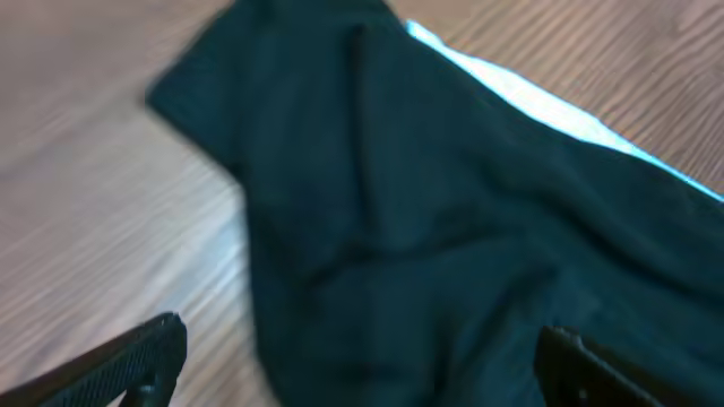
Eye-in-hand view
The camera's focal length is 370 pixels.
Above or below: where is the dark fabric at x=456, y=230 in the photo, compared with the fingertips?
above
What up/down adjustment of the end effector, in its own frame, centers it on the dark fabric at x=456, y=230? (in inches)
down by 1.9 in
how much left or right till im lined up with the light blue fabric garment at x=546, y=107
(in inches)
right by 5.5 in
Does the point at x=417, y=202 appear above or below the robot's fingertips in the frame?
above
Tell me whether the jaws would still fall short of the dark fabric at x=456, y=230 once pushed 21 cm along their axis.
no
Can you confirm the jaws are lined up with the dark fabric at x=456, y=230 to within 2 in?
no
